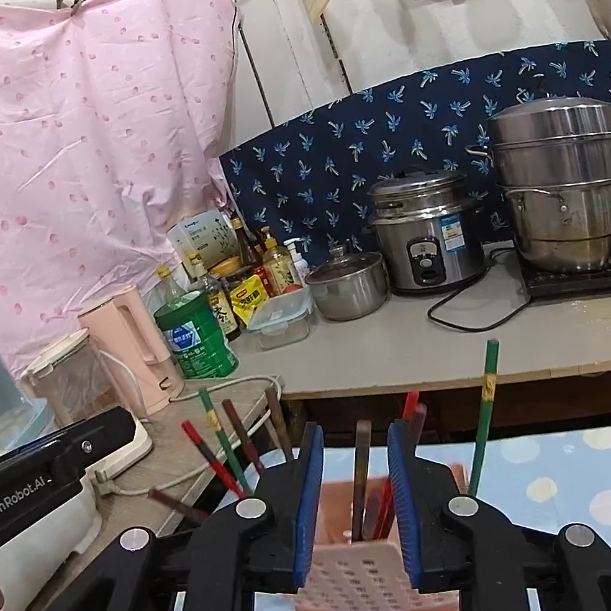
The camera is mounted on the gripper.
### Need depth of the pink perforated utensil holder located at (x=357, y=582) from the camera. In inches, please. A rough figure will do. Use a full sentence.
Relative to the camera, the pink perforated utensil holder located at (x=357, y=582) sits at a depth of 10 in.

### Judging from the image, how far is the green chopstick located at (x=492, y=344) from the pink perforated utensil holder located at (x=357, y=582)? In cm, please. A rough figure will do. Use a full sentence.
The segment joining the green chopstick located at (x=492, y=344) and the pink perforated utensil holder located at (x=357, y=582) has a length of 20 cm.

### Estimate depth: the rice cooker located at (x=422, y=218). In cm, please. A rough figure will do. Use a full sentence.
The distance from the camera to the rice cooker located at (x=422, y=218) is 76 cm.

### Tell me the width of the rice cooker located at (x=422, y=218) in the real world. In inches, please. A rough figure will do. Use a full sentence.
The physical width of the rice cooker located at (x=422, y=218) comes out to 9 in.

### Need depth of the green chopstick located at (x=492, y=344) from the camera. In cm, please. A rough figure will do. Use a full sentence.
The green chopstick located at (x=492, y=344) is at a depth of 23 cm.

